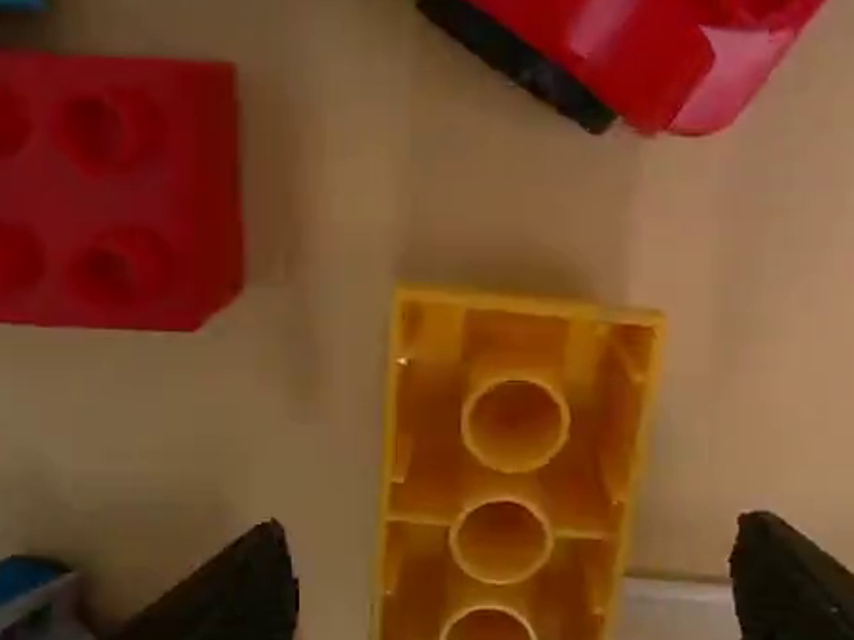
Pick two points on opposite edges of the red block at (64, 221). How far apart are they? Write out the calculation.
Actual size: about 3.3 cm
Edge pixels: (60, 327), (71, 56)
Apparent size = sqrt((71 - 60)^2 + (327 - 56)^2) = 271 px
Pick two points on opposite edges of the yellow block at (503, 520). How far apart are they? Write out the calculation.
Actual size: about 3.2 cm
Edge pixels: (384, 510), (627, 531)
Apparent size = sqrt((627 - 384)^2 + (531 - 510)^2) = 244 px
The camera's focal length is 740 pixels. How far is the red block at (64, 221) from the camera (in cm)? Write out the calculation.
Depth = focal length * actual size / apparent size = 740 * 3.3 / 271 = 9.0 cm
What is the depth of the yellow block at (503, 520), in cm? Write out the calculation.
Depth = focal length * actual size / apparent size = 740 * 3.2 / 244 = 9.7 cm
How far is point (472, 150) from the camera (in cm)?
10.6
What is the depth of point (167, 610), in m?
0.068
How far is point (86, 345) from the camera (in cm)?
11.3
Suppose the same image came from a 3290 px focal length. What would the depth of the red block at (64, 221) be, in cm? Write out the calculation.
Depth = focal length * actual size / apparent size = 3290 * 3.3 / 271 = 40.1 cm
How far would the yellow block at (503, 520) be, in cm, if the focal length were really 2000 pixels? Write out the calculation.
Depth = focal length * actual size / apparent size = 2000 * 3.2 / 244 = 26.2 cm
